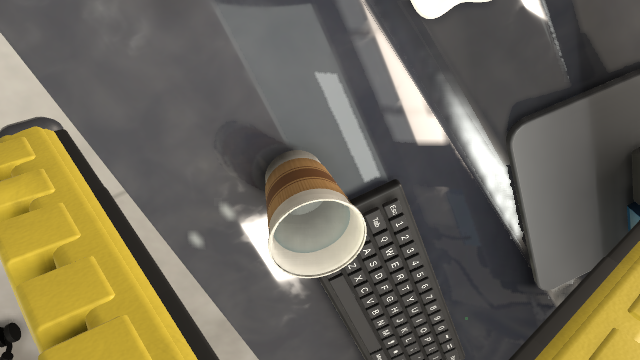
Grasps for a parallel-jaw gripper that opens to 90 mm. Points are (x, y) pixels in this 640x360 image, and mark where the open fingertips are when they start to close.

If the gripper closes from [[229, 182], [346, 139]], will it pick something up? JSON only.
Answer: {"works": false, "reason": "misses"}

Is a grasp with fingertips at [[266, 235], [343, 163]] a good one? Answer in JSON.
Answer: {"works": true}

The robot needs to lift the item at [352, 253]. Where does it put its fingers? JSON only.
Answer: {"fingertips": [[251, 219], [354, 180]]}

